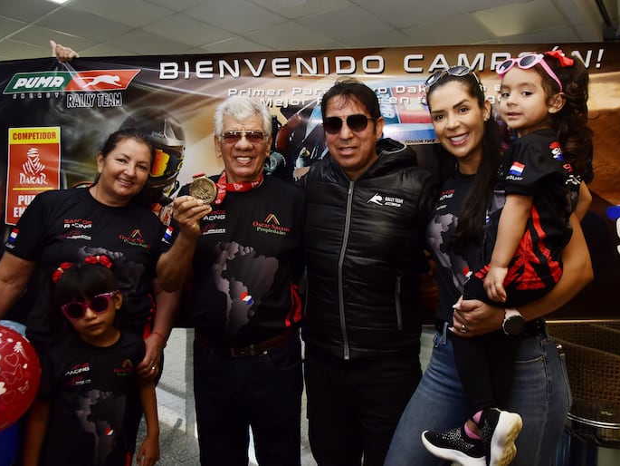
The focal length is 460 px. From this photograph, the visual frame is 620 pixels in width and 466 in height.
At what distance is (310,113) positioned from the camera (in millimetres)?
2751

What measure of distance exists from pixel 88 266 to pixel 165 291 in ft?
1.18

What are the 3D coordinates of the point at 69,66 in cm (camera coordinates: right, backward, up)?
(-145, -281, 100)

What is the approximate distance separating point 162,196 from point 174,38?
184 inches

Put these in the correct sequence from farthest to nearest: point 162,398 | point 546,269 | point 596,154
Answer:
point 162,398, point 596,154, point 546,269

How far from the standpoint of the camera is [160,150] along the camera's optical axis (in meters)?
2.79

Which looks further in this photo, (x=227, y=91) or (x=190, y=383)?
(x=190, y=383)

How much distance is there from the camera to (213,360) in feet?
6.49

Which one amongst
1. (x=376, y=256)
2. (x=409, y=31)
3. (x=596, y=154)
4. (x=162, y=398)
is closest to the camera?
(x=376, y=256)

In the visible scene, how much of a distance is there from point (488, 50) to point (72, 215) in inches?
93.3

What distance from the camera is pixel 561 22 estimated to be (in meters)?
5.71

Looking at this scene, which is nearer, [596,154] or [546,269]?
[546,269]

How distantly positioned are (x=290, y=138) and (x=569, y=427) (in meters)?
2.24

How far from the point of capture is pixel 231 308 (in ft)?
6.36

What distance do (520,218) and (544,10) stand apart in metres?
5.20

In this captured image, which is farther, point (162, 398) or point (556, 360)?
point (162, 398)

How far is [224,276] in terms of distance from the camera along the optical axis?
1.98 m

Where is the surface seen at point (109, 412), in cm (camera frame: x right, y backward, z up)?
(-81, -189, -73)

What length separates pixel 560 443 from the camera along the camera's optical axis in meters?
2.50

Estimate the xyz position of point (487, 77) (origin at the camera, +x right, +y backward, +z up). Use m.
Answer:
(1.03, -2.64, 0.90)

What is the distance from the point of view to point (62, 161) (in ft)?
9.29

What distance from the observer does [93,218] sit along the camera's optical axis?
6.90ft

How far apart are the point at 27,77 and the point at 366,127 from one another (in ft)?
7.13
